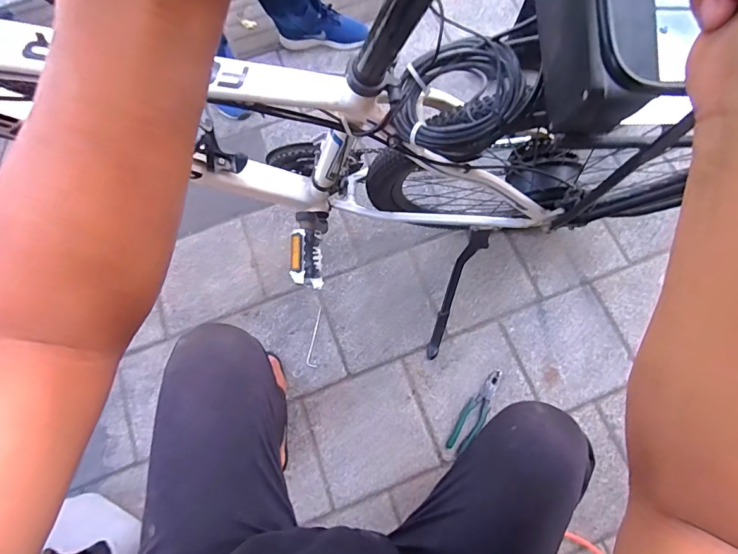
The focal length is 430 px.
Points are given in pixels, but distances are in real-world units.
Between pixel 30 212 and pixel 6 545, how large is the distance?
16.5 cm

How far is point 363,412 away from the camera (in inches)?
38.92

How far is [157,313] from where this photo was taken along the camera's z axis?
1090mm

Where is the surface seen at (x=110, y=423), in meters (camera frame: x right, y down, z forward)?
(-0.575, 0.328, 1.012)

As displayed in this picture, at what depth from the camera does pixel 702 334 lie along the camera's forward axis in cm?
21.5

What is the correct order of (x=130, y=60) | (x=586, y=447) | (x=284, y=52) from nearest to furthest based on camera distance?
1. (x=130, y=60)
2. (x=586, y=447)
3. (x=284, y=52)

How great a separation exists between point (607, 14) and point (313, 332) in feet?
2.86

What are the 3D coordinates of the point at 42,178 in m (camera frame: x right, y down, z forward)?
(-0.163, -0.050, 0.228)

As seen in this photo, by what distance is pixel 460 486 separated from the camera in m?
0.53

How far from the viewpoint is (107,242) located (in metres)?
0.25

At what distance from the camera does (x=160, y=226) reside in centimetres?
26.0

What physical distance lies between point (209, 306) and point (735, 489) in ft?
3.43

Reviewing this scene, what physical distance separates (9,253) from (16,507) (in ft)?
0.42

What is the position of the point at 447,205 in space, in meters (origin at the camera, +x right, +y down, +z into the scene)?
(0.172, -0.153, 0.922)

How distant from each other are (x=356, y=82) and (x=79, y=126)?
275 mm

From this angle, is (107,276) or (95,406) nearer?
(107,276)

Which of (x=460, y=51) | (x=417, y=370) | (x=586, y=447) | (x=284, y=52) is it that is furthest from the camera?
(x=284, y=52)

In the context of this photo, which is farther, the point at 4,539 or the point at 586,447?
the point at 586,447

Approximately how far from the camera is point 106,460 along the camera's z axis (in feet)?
3.26

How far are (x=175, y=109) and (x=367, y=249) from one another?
0.89 metres

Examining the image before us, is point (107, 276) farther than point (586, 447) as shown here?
No

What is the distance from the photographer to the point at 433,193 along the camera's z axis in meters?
0.89

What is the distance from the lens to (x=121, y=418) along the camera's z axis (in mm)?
1020
